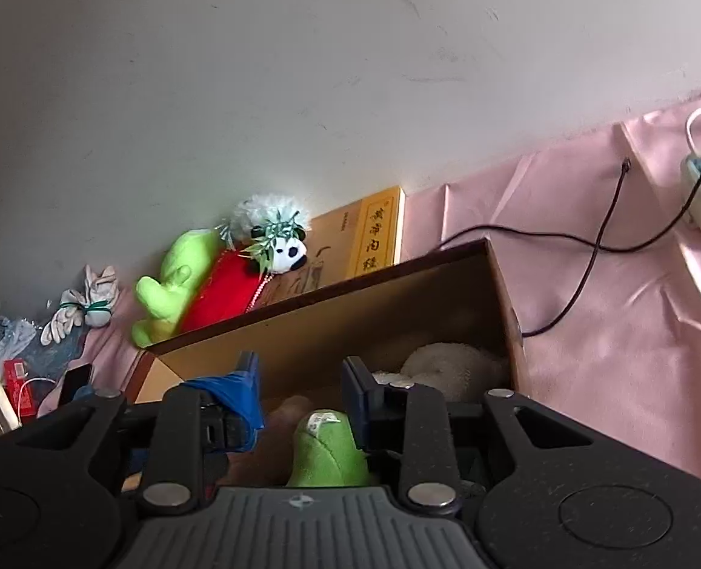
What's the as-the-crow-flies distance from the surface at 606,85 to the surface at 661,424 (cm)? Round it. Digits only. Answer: 37
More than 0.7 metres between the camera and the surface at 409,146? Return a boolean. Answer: false
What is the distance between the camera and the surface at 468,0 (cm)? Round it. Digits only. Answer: 39
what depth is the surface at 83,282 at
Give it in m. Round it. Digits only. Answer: 0.81
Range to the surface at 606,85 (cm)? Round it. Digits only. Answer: 42
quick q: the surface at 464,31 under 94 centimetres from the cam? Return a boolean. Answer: true
